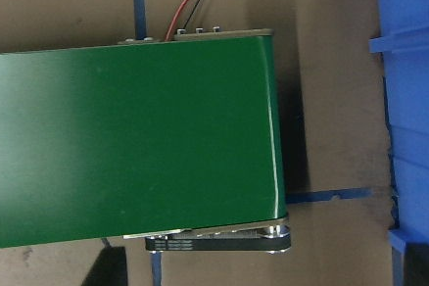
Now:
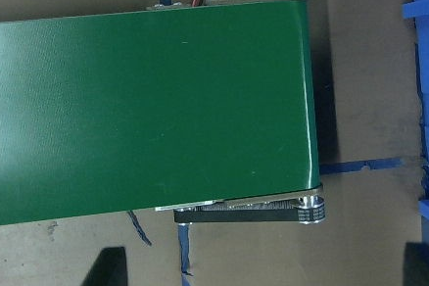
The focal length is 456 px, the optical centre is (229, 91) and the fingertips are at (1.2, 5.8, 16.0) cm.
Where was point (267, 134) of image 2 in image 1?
[235, 165]
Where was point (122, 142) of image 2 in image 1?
[97, 171]
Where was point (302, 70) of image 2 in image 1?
[268, 102]
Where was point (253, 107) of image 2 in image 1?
[221, 138]
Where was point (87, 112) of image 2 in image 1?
[64, 142]
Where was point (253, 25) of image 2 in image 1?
[220, 61]
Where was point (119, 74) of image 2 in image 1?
[93, 106]
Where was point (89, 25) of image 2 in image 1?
[66, 59]
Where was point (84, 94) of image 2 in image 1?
[61, 125]
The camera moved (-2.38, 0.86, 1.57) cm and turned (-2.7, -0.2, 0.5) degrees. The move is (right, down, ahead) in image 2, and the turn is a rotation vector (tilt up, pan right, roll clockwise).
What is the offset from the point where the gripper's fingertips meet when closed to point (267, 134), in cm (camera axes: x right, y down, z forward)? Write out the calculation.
Match in image 1: (235, 165)
Lens distortion: small
Corrected for the turn = (235, 165) rotated by (2.7, 0.2, -0.5) degrees = (237, 143)
Disparity in x = 237 - 267 = -30 px
Pixels from centre = 237 - 229 = 8 px
Depth = (focal length * move right - pixels from centre * move ahead) / disparity = (456 * (-2.38) - 8 * 1.57) / (-30) = (-1085.28 - 12.56) / (-30) = -1097.84 / (-30) = 36.6 cm
Right of the camera = (x - centre x) * depth / focal length = (267 - 229) * 36.6 / 456 = 3.0 cm
Down from the camera = (y - centre y) * depth / focal length = (134 - 91) * 36.6 / 456 = 3.5 cm
From the fingertips = (right, down, depth) - fingertips = (3.0, 3.5, 36.6) - (1.2, 5.8, 16.0) = (1.8, -2.3, 20.6) cm
If I closed now, would that point be between the fingertips? no
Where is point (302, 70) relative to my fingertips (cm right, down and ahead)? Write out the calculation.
Match in image 1: (268, 102)
Lens distortion: small
Corrected for the turn = (268, 102) rotated by (2.7, 0.2, -0.5) degrees = (270, 80)
Disparity in x = 270 - 302 = -32 px
Pixels from centre = 270 - 229 = 41 px
Depth = (focal length * move right - pixels from centre * move ahead) / disparity = (456 * (-2.38) - 41 * 1.57) / (-32) = (-1085.28 - 64.37) / (-32) = -1149.65 / (-32) = 35.9 cm
Right of the camera = (x - centre x) * depth / focal length = (302 - 229) * 35.9 / 456 = 5.7 cm
Down from the camera = (y - centre y) * depth / focal length = (70 - 91) * 35.9 / 456 = -1.7 cm
From the fingertips = (right, down, depth) - fingertips = (5.7, -1.7, 35.9) - (1.2, 5.8, 16.0) = (4.5, -7.5, 19.9) cm
If I closed now, would that point be between the fingertips? no
